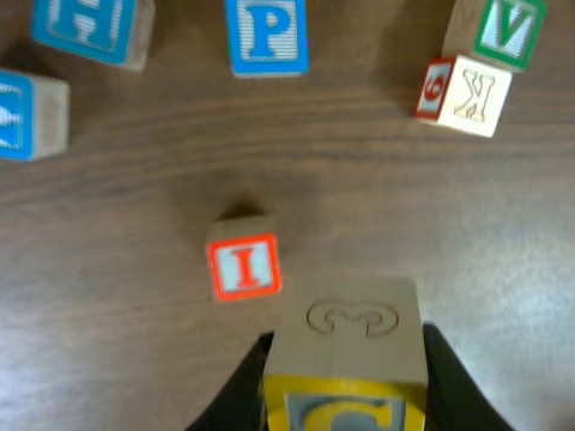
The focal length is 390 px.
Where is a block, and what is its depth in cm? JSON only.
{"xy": [266, 22], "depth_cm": 15.0}
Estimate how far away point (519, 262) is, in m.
0.25
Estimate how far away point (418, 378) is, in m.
0.08
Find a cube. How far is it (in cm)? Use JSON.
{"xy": [11, 103], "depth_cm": 13.9}
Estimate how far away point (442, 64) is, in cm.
18.3
